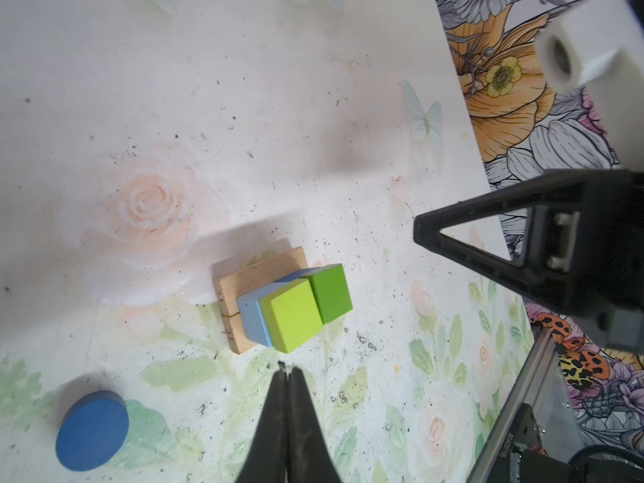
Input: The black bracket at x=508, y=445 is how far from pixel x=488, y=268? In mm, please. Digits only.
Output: 389
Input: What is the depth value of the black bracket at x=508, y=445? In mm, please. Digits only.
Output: 420
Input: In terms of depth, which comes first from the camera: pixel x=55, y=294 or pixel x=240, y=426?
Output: pixel x=55, y=294
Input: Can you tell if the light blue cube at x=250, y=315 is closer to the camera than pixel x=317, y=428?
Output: no
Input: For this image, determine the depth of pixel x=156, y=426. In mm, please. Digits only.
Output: 154
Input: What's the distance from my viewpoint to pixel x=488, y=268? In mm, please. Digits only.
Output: 168
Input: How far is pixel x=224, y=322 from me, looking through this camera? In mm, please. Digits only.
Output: 184
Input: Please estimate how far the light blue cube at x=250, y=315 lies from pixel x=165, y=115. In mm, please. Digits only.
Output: 144
